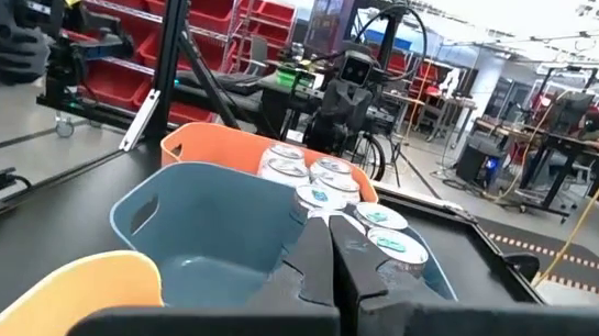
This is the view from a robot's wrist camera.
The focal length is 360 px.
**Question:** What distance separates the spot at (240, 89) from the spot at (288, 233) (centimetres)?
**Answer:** 98.5

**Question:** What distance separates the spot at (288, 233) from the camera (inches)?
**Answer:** 15.8

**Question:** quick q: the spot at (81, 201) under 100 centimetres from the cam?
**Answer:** yes

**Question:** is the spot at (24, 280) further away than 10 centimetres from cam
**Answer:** yes

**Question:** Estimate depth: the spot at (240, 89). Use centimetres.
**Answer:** 129.6

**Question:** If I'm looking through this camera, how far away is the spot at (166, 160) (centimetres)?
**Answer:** 42.0

